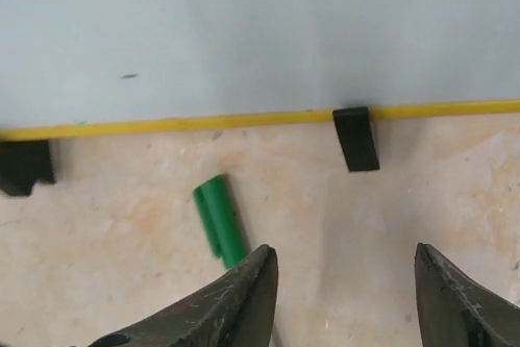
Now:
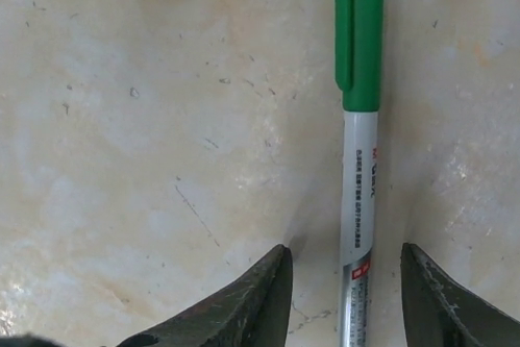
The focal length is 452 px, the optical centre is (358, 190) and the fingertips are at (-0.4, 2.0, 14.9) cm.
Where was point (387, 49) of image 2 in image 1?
[244, 223]
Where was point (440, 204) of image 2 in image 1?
[313, 312]
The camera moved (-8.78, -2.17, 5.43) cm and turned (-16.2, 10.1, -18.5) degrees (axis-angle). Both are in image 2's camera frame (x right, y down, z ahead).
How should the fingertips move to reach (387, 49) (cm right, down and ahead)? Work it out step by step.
Match in image 1: (244, 223)
Lens distortion: small
With the camera's turn undone = (244, 223) rotated by (16.2, -10.1, 18.5) degrees = (167, 38)
Shift in x = 167 - 387 = -220 px
Pixels from centre = 167 - 358 = -191 px
Depth = (focal length * move right - pixels from centre * move ahead) / shift = (452 * (-8.78) - (-191) * 5.43) / (-220) = (-3968.56 - (-1037.13)) / (-220) = -2931.43 / (-220) = 13.3 cm
Right of the camera = (x - centre x) * depth / focal length = (387 - 358) * 13.3 / 452 = 0.9 cm
Down from the camera = (y - centre y) * depth / focal length = (49 - 190) * 13.3 / 452 = -4.1 cm
Offset = (right, down, depth) - fingertips = (0.9, -4.1, 13.3) - (-0.4, 2.0, 14.9) = (1.3, -6.1, -1.6) cm
If I closed now, would that point be between the fingertips? no
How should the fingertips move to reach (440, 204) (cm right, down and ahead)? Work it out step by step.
Match in image 1: (313, 312)
Lens distortion: small
With the camera's turn undone = (313, 312) rotated by (16.2, -10.1, 18.5) degrees = (217, 152)
Shift in x = 217 - 440 = -223 px
Pixels from centre = 217 - 358 = -141 px
Depth = (focal length * move right - pixels from centre * move ahead) / shift = (452 * (-8.78) - (-141) * 5.43) / (-223) = (-3968.56 - (-765.63)) / (-223) = -3202.93 / (-223) = 14.4 cm
Right of the camera = (x - centre x) * depth / focal length = (440 - 358) * 14.4 / 452 = 2.6 cm
Down from the camera = (y - centre y) * depth / focal length = (204 - 190) * 14.4 / 452 = 0.4 cm
Offset = (right, down, depth) - fingertips = (2.6, 0.4, 14.4) - (-0.4, 2.0, 14.9) = (3.0, -1.6, -0.5) cm
If I closed now, would that point be between the fingertips? maybe
